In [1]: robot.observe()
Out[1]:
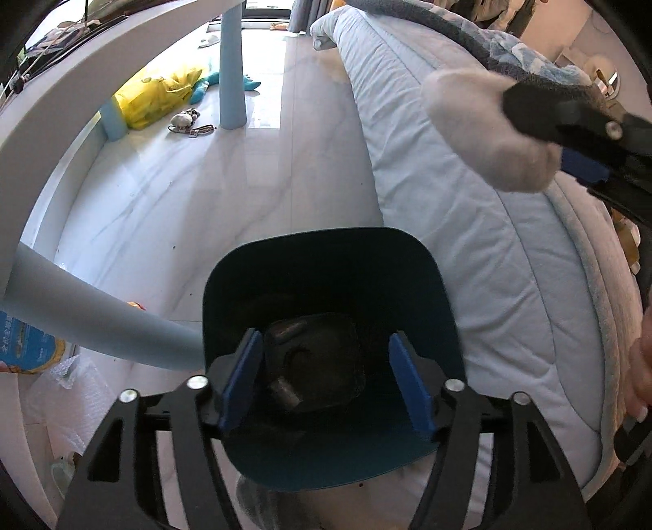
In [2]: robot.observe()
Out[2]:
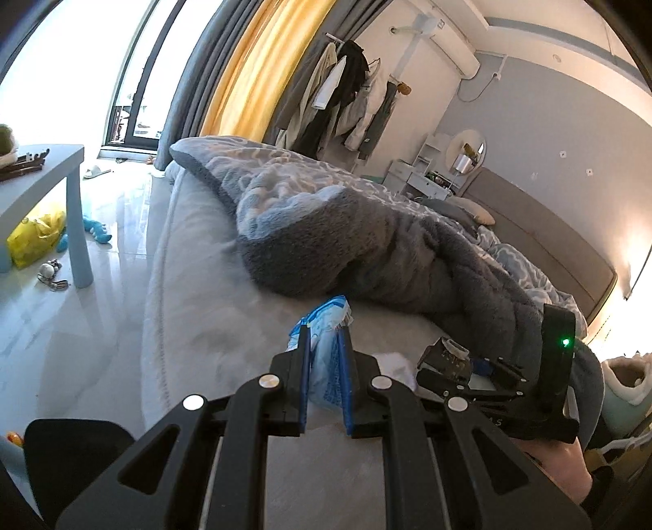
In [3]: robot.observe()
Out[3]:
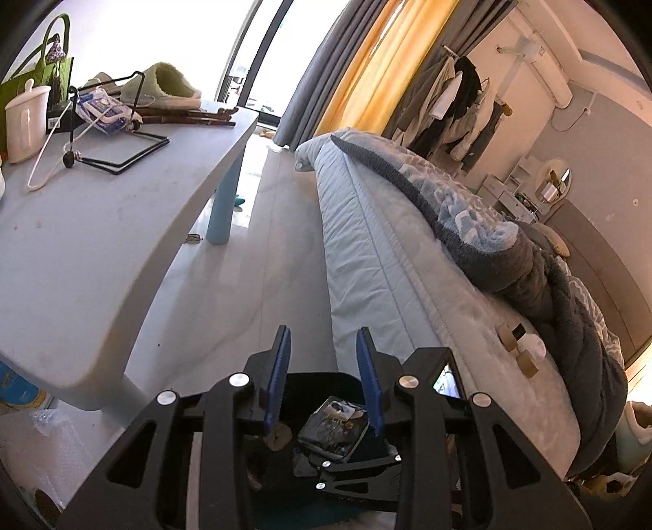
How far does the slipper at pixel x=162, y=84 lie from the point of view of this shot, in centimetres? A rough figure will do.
The slipper at pixel x=162, y=84 sits about 31 centimetres away.
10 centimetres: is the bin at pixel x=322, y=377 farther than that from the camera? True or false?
True
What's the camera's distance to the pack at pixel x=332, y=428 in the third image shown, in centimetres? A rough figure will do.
Somewhere near 22 centimetres.
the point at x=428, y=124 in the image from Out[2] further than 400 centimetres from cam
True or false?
False
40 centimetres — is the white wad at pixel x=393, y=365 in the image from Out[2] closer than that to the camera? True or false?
True
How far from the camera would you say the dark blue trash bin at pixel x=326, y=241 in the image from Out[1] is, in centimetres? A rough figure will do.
The camera is 24 centimetres from the dark blue trash bin at pixel x=326, y=241 in the image from Out[1].
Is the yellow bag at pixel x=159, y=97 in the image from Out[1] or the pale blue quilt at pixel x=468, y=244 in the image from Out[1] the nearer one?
The pale blue quilt, it seems.
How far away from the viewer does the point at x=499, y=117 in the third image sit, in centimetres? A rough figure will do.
140 centimetres from the camera.
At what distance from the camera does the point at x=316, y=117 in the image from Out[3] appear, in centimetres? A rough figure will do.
156 centimetres.
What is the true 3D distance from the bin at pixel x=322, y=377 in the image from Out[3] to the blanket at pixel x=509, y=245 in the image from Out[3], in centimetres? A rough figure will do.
Around 38 centimetres, point to point.
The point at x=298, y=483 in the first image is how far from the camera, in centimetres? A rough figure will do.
It's 15 centimetres away.
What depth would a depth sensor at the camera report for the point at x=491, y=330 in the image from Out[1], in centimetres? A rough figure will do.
Looks like 18 centimetres.
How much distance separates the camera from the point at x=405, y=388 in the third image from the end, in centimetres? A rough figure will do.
9 centimetres or so.
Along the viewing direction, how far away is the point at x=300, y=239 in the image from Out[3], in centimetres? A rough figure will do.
Around 103 centimetres.
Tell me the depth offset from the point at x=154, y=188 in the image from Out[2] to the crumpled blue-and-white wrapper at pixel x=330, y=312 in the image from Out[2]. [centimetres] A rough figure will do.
Approximately -108 centimetres.
